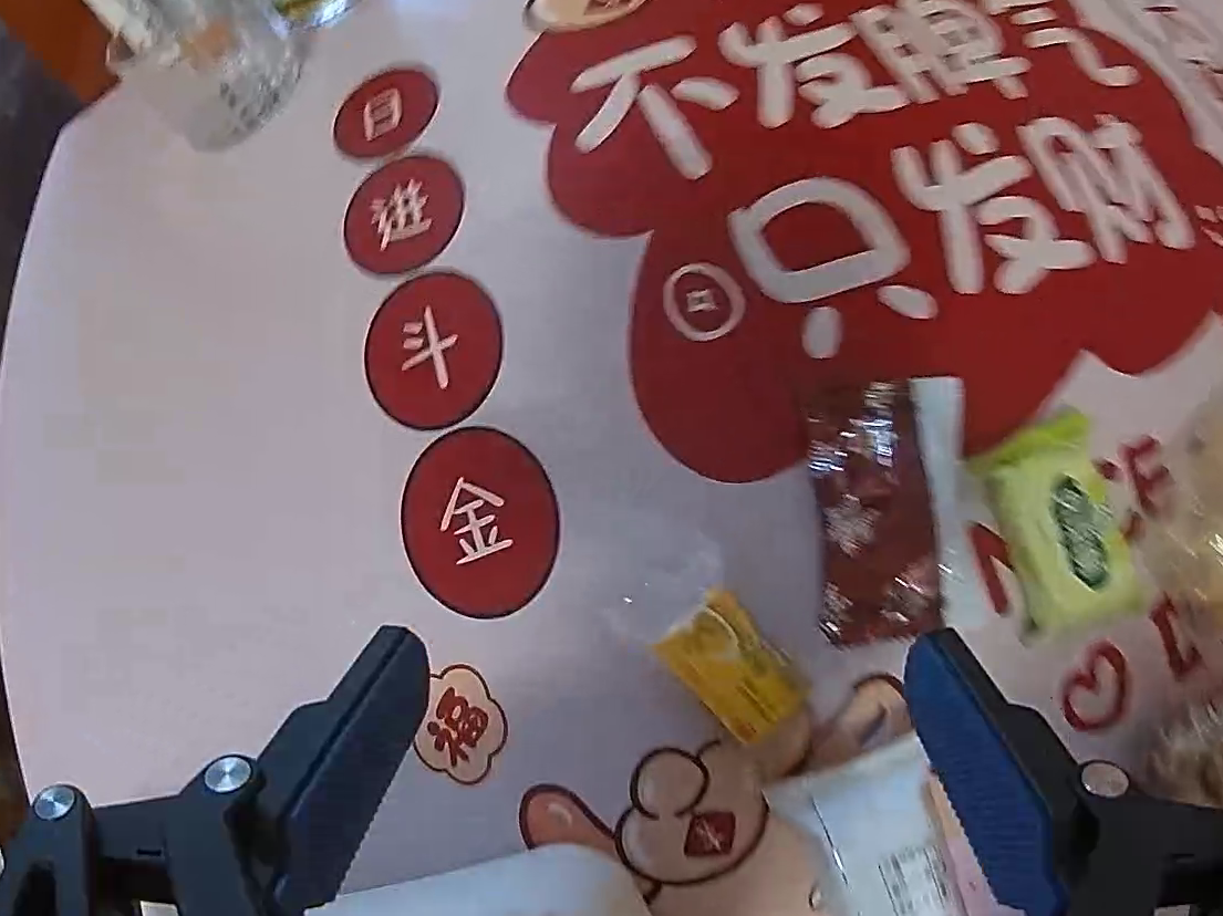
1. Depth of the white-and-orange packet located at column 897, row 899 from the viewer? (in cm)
15.9 cm
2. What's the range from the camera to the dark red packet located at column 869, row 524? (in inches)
7.5 in
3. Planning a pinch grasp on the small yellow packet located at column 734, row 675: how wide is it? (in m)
0.026 m
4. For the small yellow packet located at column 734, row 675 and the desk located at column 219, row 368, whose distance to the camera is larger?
The desk
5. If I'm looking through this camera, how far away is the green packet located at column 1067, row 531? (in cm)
18.4 cm
